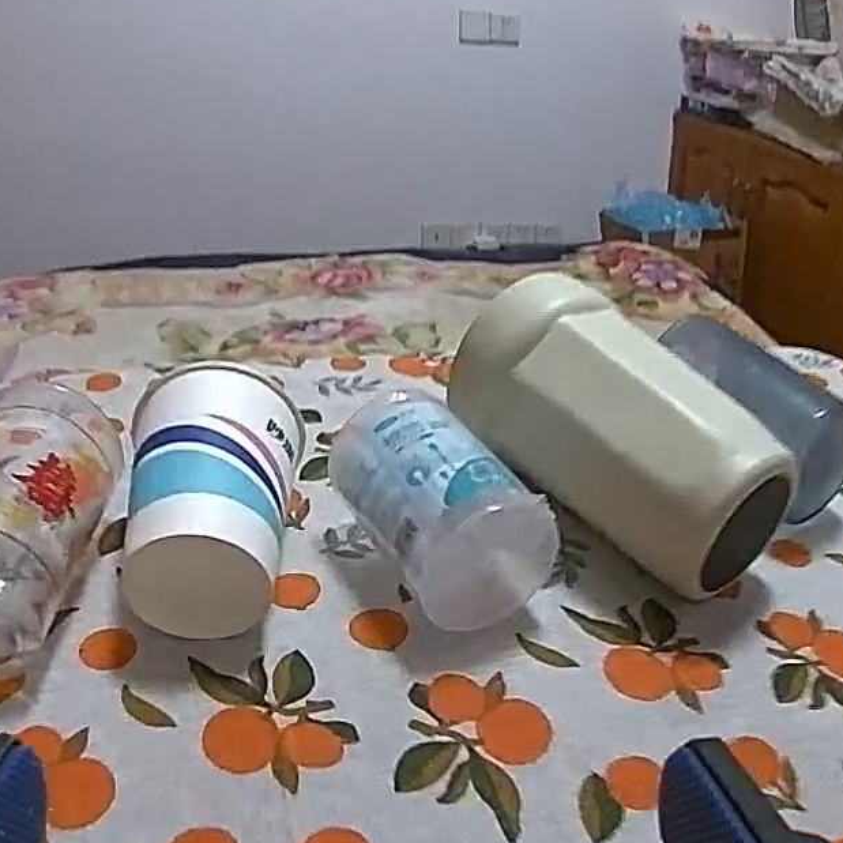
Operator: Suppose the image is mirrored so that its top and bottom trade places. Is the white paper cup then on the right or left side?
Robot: Left.
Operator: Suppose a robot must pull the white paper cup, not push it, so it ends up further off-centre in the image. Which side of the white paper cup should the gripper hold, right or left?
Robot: Left.
